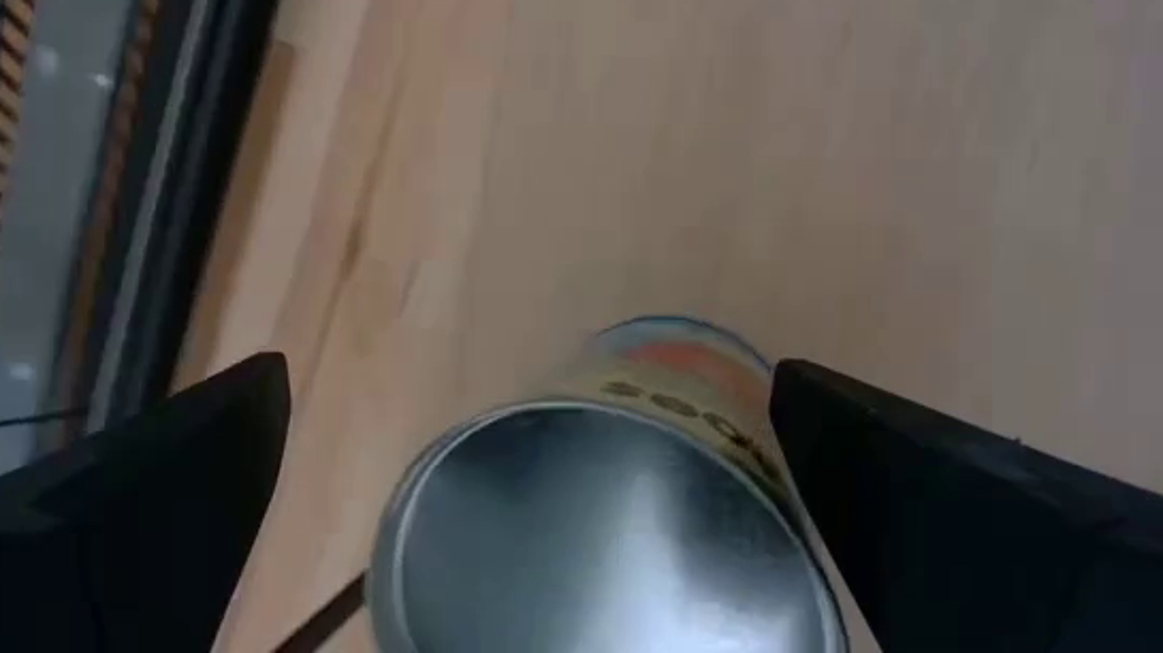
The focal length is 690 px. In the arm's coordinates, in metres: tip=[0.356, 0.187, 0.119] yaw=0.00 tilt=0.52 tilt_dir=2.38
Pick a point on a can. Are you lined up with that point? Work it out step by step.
Can: at (604, 523)
Where the gripper would land: (550, 394)
Error right in the image ≈ 0.007 m
Error up in the image ≈ -0.021 m
Image right, in the arm's axes = (cos(yaw), sin(yaw)) = (cos(0.00), sin(0.00)) = (1.000, 0.000)
Image up, in the arm's axes = (-sin(yaw), cos(yaw)) = (0.000, 1.000)
Move = error right × image right + error up × image up = 0.007 × (1.000, 0.000) + (-0.021) × (0.000, 1.000) = (0.007, -0.021) m
Goal = tip + move = (0.356, 0.187) + (0.007, -0.021) = (0.363, 0.166) m
Distance to move = √(0.007² + (-0.021)²) = 0.022 m
Lined up (within 0.02 m)? 0.022 ≥ 0.02, so no
